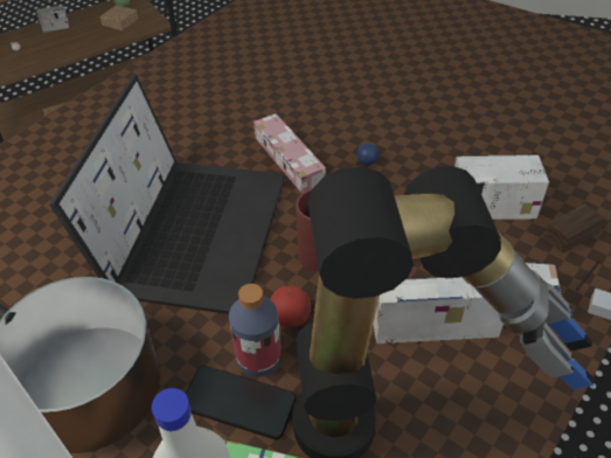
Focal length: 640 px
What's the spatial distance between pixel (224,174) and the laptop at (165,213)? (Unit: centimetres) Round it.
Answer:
14 centimetres.
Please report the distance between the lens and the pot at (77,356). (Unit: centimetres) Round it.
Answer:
91 centimetres.
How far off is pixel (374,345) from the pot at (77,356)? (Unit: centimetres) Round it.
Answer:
42 centimetres.
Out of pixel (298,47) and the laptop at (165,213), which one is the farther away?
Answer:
Pixel (298,47).
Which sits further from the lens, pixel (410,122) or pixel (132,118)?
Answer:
Pixel (410,122).
